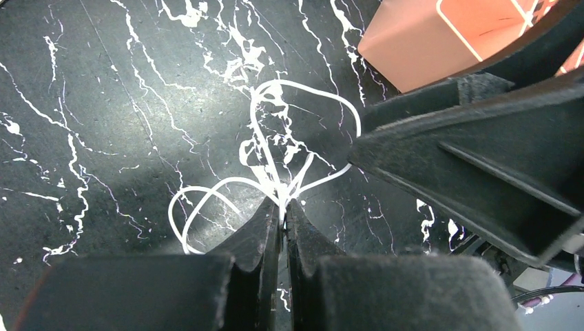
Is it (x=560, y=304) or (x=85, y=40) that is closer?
(x=85, y=40)

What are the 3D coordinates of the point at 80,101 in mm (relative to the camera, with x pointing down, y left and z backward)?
(-44, 135, -193)

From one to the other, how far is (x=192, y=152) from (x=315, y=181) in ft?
0.353

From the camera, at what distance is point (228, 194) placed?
9.25 inches

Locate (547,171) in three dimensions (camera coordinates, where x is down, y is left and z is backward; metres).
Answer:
(0.001, -0.093, -0.105)

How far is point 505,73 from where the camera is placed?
0.136 meters

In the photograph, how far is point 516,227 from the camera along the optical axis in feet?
0.378

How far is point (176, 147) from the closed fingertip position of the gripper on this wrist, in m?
0.109

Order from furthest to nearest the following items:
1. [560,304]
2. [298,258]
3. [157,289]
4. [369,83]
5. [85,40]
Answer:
[560,304] > [369,83] > [85,40] > [298,258] > [157,289]

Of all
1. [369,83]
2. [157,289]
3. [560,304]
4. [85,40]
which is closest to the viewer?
[157,289]

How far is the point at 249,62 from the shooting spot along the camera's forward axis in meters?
0.238

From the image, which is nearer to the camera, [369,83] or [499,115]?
[499,115]

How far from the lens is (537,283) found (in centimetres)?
41.6

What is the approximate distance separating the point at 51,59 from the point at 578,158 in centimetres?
27.1

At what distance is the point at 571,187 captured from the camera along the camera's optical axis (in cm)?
10.3

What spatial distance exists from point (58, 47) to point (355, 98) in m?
0.230

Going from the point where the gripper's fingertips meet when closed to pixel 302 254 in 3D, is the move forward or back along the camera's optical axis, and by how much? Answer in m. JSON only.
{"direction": "back", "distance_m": 0.071}

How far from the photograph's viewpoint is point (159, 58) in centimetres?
21.1

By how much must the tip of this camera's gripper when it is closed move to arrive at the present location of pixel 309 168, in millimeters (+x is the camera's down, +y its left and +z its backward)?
(-18, -23, -114)

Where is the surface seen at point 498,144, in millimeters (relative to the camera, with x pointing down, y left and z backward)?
(-9, -77, -107)

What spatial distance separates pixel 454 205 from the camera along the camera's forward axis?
12.0 centimetres

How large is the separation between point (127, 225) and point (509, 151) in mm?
222

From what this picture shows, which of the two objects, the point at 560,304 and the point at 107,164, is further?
the point at 560,304

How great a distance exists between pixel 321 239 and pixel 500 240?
7.4cm

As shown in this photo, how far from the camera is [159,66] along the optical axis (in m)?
0.211

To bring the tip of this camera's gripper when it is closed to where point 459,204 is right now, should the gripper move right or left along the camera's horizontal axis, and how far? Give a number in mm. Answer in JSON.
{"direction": "right", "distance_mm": 73}

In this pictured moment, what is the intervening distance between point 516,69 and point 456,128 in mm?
57
